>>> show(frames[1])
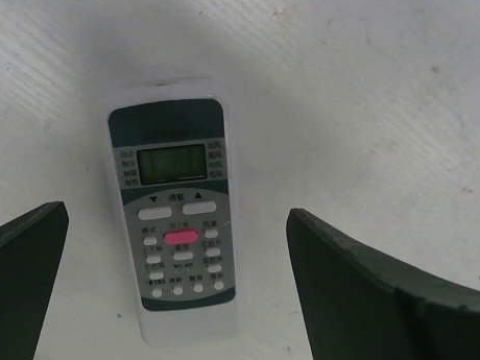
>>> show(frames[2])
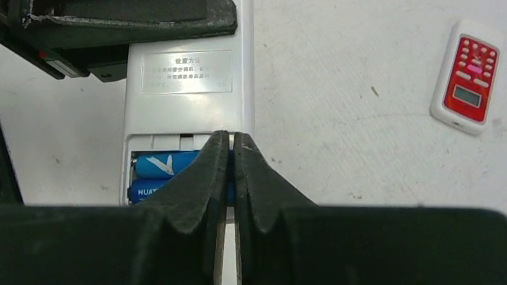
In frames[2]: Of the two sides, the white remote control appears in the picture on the right.
